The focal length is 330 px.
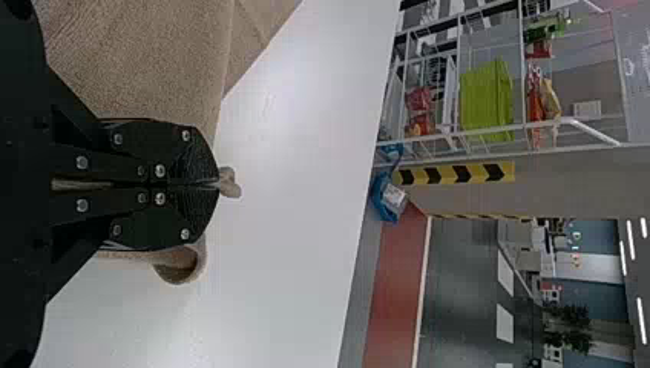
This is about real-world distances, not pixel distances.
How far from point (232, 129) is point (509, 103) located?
1564mm

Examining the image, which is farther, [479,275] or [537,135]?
[479,275]

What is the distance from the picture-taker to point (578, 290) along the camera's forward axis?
10767mm

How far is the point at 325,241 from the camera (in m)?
0.403

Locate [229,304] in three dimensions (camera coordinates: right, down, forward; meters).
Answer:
(-0.087, 0.105, 0.287)

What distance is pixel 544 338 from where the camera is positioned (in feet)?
35.377

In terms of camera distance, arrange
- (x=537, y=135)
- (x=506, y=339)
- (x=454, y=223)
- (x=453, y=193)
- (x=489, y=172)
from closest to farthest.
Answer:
(x=537, y=135) → (x=489, y=172) → (x=453, y=193) → (x=454, y=223) → (x=506, y=339)

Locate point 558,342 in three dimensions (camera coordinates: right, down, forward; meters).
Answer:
(7.429, 5.201, 10.711)

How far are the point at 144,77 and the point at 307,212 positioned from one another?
212 millimetres

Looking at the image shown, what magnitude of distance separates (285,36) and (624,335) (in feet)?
45.900

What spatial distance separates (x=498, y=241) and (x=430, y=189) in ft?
15.070

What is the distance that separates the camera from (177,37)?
0.240m

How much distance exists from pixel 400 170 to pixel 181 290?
7.233 feet

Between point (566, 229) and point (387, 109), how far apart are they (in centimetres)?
1034.1

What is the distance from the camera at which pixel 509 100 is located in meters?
1.538

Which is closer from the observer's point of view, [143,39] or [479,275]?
[143,39]

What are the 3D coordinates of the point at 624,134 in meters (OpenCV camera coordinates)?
(1.486, -0.245, 1.664)

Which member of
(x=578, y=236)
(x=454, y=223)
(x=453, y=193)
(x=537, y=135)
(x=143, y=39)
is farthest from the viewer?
(x=578, y=236)

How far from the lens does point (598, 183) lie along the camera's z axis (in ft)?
6.101

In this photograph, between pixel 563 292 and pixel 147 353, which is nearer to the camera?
pixel 147 353

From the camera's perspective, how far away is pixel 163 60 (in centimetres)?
23.2

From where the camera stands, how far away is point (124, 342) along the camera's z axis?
0.219m

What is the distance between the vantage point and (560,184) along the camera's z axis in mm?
1962
